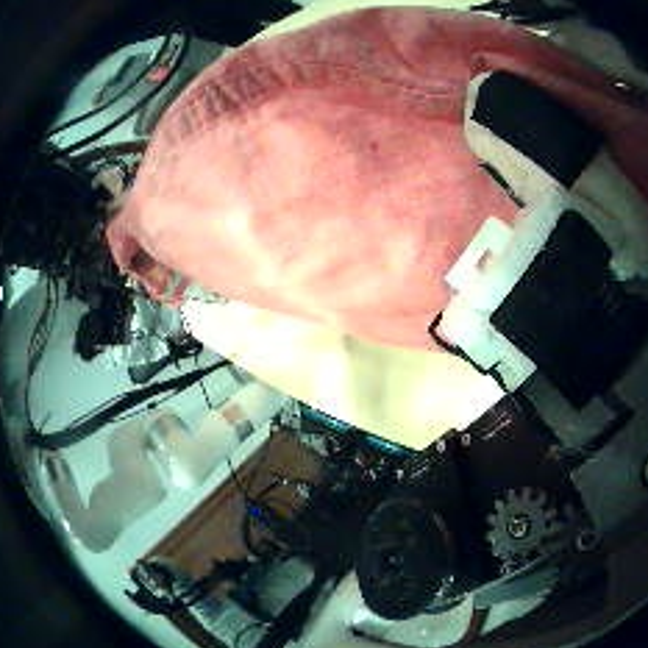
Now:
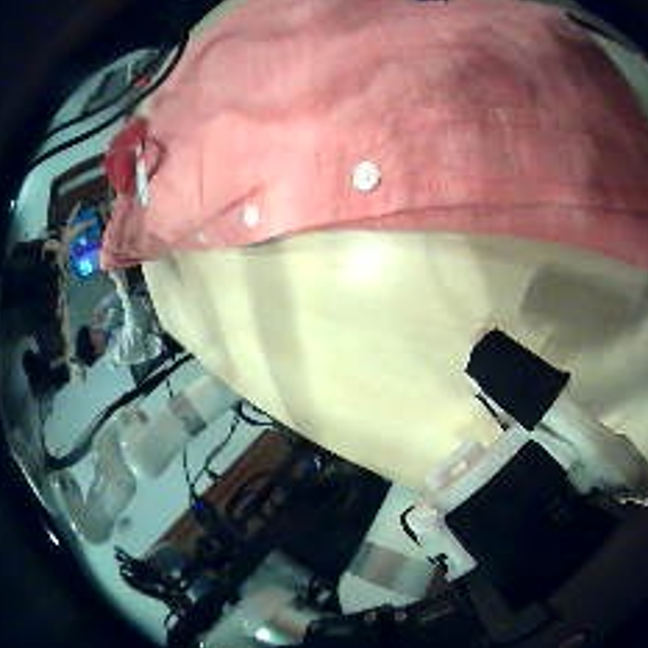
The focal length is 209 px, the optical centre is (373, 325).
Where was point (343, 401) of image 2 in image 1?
[438, 396]
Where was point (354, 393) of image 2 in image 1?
[451, 389]
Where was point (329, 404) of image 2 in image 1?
[423, 400]
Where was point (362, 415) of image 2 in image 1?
[450, 405]
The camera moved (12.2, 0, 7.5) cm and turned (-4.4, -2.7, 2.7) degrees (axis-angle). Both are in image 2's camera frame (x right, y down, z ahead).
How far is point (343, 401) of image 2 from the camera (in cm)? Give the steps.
In image 1: (438, 396)
Lens distortion: small
With the camera's turn undone = (438, 396) rotated by (4.4, 2.7, -2.7) degrees = (450, 376)
Disparity in x = 450 − 343 = 107 px
Pixels from centre = 450 − 373 = 77 px
Depth = (focal length × move right − pixels from centre × move ahead) ÷ disparity = (209 × 12.2 − 77 × 7.5) ÷ 107 = (2549.8 − 577.5) ÷ 107 = 1972.3 ÷ 107 = 18.4 cm
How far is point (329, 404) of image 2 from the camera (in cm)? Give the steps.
In image 1: (423, 400)
Lens distortion: small
With the camera's turn undone = (423, 400) rotated by (4.4, 2.7, -2.7) degrees = (435, 381)
Disparity in x = 435 − 329 = 106 px
Pixels from centre = 435 − 373 = 62 px
Depth = (focal length × move right − pixels from centre × move ahead) ÷ disparity = (209 × 12.2 − 62 × 7.5) ÷ 106 = (2549.8 − 465) ÷ 106 = 2084.8 ÷ 106 = 19.7 cm
